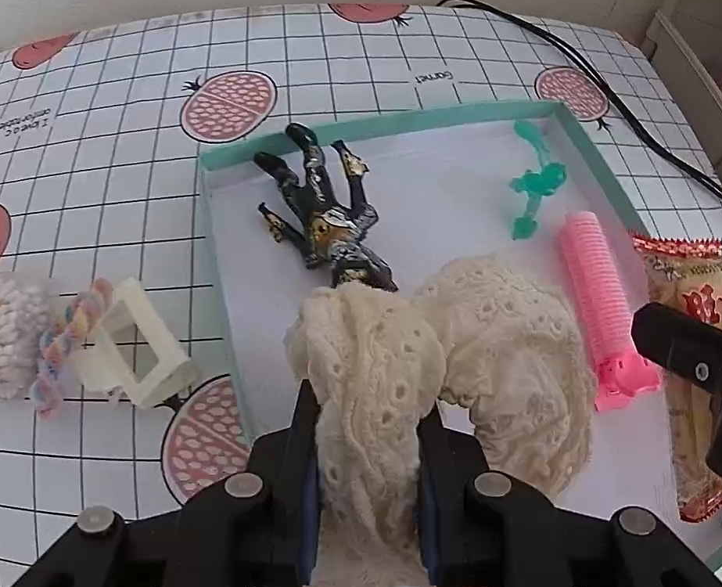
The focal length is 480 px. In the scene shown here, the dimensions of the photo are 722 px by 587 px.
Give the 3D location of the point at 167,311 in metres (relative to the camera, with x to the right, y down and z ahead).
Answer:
(-0.099, 0.010, 0.232)

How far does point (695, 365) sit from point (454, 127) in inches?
8.20

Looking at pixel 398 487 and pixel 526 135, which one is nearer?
pixel 398 487

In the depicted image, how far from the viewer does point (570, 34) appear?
370mm

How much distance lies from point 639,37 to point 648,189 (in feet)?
1.066

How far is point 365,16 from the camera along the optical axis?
347mm

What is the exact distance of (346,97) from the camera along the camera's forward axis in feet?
1.002

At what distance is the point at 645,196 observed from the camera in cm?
29.3

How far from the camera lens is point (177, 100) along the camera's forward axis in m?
0.295

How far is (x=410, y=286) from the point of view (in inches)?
9.64

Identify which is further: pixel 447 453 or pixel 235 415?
pixel 235 415

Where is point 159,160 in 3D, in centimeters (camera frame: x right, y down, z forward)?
(-12.6, -8.2, 27.2)

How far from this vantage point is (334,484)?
9.2 cm

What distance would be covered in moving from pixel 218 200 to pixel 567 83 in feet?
0.936

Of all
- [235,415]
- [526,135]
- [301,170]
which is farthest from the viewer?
[301,170]

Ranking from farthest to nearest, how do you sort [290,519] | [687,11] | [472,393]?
[687,11] → [472,393] → [290,519]

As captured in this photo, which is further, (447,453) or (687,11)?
(687,11)

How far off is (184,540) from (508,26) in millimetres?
434

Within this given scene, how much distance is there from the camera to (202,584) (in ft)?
0.183

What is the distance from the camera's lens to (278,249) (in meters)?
0.248

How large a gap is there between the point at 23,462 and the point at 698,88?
63.5cm

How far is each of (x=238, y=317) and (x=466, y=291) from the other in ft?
0.486

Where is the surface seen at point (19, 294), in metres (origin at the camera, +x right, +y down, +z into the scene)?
(-0.175, 0.003, 0.201)
